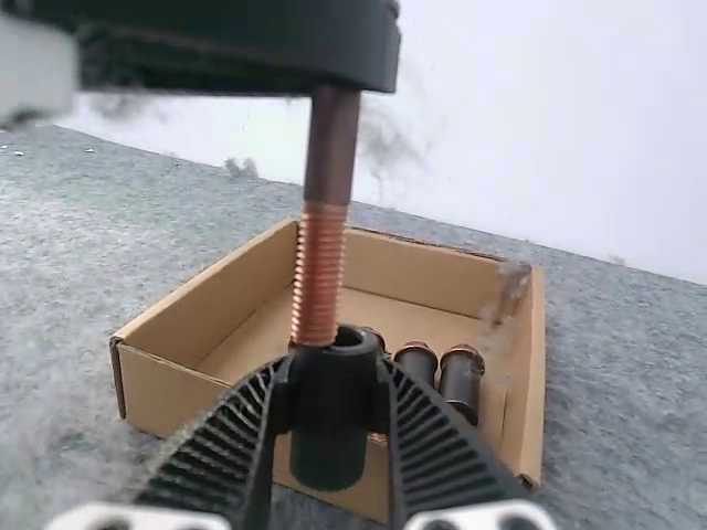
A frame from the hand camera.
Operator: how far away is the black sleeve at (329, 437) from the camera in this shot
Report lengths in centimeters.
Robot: 11.8
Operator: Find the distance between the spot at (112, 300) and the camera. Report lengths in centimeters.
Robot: 31.1
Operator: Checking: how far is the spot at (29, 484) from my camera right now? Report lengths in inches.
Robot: 7.4
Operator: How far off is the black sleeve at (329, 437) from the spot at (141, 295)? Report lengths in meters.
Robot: 0.243
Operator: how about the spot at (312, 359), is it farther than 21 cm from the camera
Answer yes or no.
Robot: no
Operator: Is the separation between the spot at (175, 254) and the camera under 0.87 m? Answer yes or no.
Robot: yes
